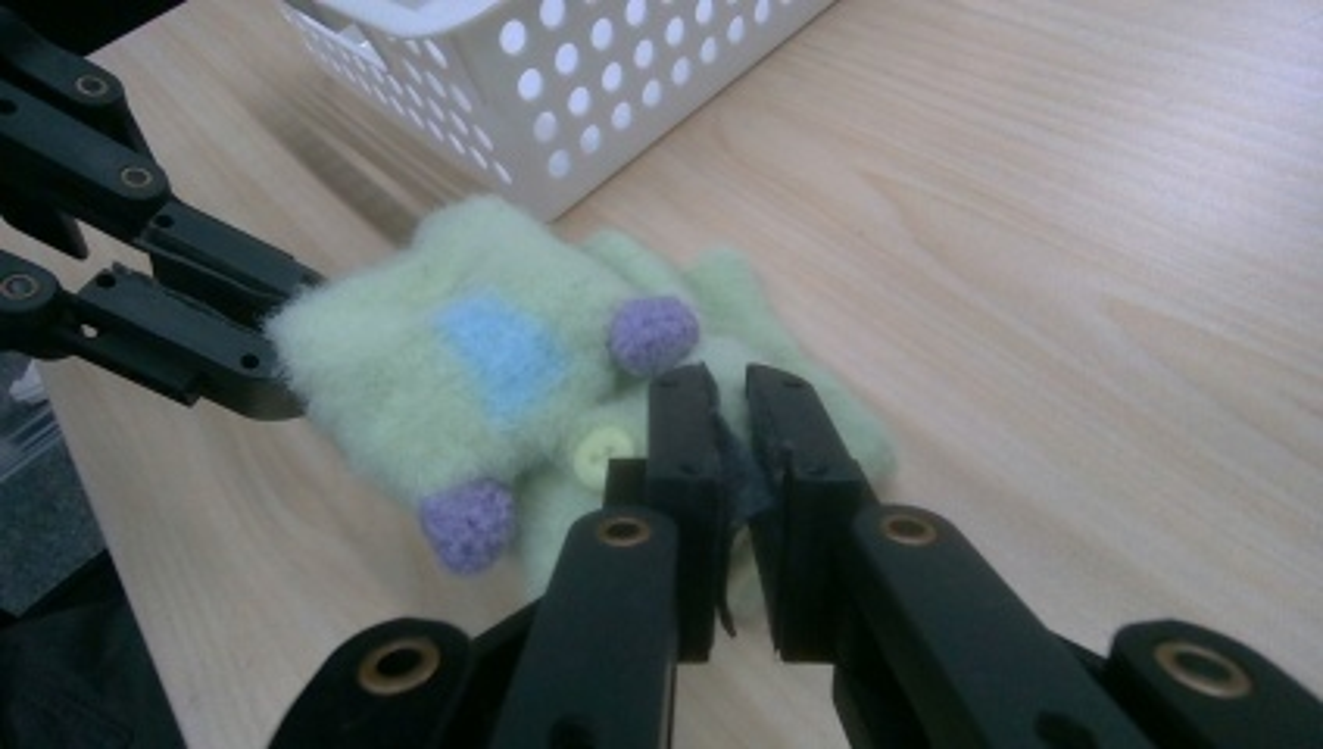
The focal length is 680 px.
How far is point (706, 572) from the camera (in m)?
0.074
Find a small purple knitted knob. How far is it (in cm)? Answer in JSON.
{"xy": [653, 323], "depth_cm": 9.6}
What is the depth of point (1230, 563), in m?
0.149
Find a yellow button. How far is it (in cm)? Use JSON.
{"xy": [610, 444], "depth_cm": 9.3}
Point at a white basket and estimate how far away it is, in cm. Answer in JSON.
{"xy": [538, 85], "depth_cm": 20.9}
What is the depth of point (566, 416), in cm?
9.4
